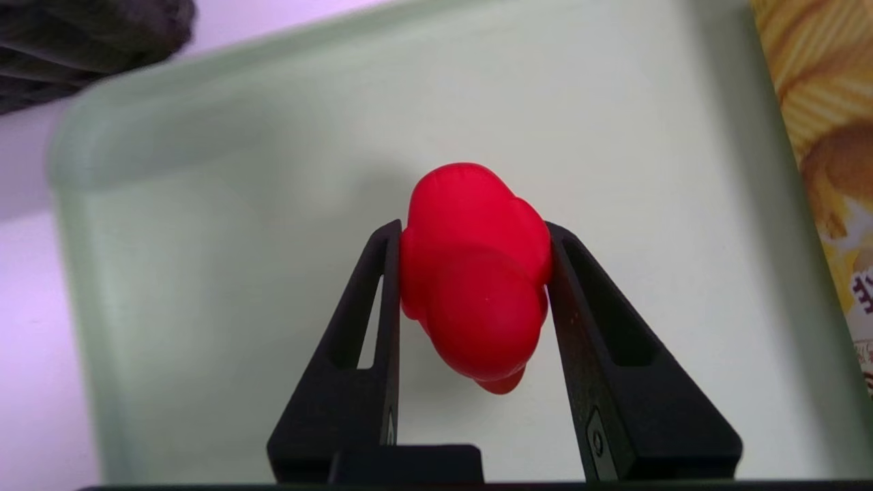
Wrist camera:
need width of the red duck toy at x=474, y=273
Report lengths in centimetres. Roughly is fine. I'd estimate 4 centimetres.
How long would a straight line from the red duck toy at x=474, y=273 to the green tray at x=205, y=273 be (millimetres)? Straight line: 132 millimetres.
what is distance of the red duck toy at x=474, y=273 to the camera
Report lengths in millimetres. Somewhere near 108 millimetres.
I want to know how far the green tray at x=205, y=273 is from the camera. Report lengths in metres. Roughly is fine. I'd estimate 0.19 metres.
